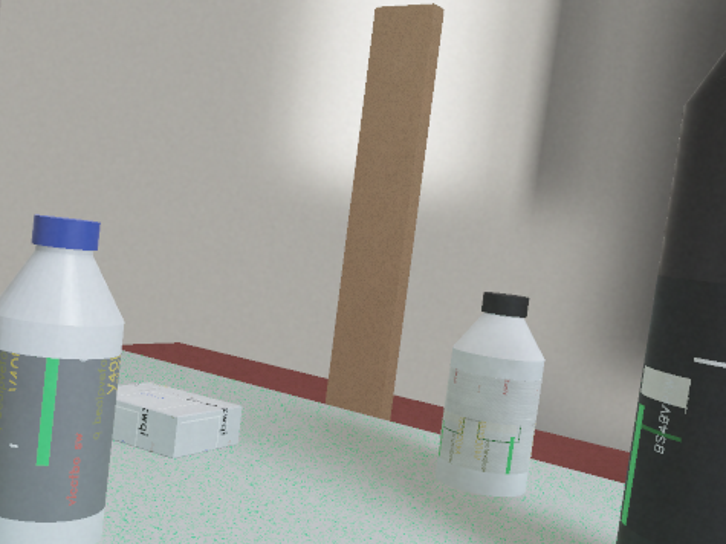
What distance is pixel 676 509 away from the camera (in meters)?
0.403

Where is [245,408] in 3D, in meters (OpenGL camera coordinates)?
(-0.099, -0.115, -0.767)

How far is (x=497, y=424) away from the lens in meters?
0.598

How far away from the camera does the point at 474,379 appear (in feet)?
1.973

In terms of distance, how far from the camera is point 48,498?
15.43 inches

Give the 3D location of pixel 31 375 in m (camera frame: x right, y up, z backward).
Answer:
(-0.143, -0.045, -0.387)

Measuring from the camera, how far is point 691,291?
0.406m

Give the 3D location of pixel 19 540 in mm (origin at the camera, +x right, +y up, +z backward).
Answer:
(-151, -118, -390)

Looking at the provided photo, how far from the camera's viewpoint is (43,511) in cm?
39.2

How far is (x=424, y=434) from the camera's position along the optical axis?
0.762m

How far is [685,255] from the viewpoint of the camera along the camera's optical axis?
0.412m

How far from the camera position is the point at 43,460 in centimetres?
39.0
